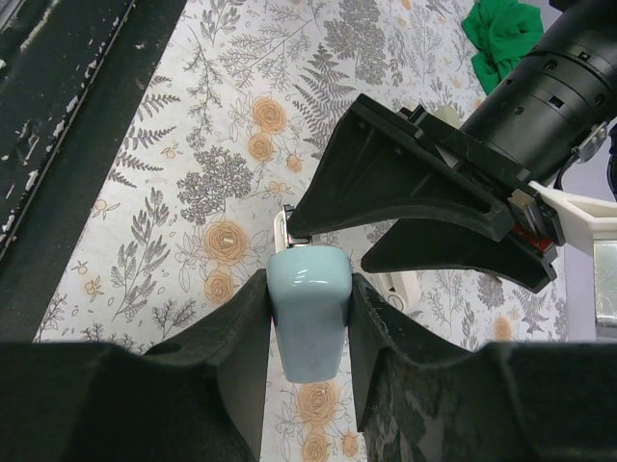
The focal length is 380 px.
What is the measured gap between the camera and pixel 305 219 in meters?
0.215

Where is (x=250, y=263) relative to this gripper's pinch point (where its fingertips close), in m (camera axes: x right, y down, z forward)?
(-0.056, 0.007, 0.200)

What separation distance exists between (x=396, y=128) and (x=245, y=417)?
0.138 meters

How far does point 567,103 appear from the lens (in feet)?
0.581

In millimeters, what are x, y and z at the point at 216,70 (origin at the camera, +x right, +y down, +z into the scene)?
(-95, -164, 374)

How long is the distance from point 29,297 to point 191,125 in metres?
0.190

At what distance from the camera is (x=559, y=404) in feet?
0.101

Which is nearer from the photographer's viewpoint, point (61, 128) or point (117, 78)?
point (61, 128)

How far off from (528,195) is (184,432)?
0.527 ft

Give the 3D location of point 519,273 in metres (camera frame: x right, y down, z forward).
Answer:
(0.125, 0.023, 0.226)

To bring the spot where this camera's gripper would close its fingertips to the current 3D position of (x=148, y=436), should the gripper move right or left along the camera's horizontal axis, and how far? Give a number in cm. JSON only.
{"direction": "left", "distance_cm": 2.0}

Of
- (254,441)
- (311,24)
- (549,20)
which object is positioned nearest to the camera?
(254,441)

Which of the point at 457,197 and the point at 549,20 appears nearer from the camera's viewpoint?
the point at 457,197

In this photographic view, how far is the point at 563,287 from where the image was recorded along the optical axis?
645mm

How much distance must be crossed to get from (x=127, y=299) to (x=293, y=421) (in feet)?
0.586

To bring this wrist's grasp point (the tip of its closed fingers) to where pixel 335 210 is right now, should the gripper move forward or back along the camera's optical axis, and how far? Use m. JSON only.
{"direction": "forward", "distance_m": 0.054}

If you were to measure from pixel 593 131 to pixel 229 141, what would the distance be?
287 mm

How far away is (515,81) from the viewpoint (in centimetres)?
19.1

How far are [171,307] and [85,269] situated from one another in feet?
0.227

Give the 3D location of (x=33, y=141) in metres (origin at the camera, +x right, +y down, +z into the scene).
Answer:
(-0.207, -0.070, 0.277)

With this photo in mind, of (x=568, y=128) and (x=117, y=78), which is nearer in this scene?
(x=568, y=128)

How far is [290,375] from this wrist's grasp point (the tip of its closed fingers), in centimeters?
4.0

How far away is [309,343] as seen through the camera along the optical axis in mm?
139

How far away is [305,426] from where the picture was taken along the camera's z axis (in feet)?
1.122

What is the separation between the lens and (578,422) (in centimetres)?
3.0

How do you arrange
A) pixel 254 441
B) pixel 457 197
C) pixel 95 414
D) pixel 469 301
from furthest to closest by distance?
pixel 469 301, pixel 457 197, pixel 254 441, pixel 95 414

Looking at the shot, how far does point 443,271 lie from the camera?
489 millimetres
